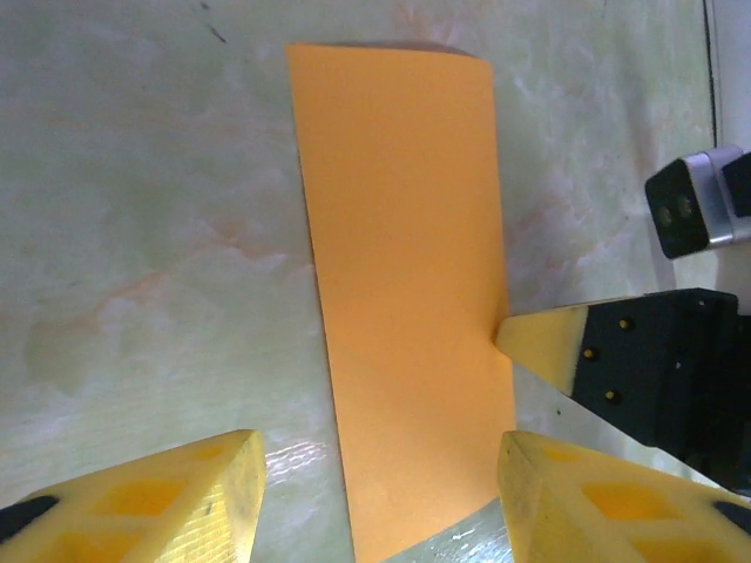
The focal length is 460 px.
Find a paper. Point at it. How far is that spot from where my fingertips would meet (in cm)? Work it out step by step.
Where the fingertips would meet: pixel (380, 425), depth: about 9.5 cm
Paper: pixel (405, 293), depth: about 18.9 cm
Ahead = object depth - fingertip depth = 18.9 - 9.5 = 9.4 cm
Right of the fingertips: about 1.1 cm
Down from the fingertips: about -2.5 cm
Distance = sqrt(ahead^2 + right^2 + down^2) = sqrt(9.4^2 + 1.1^2 + (-2.5)^2) = 9.8 cm
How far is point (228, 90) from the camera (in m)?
0.14
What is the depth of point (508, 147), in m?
0.23
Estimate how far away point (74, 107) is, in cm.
11.7
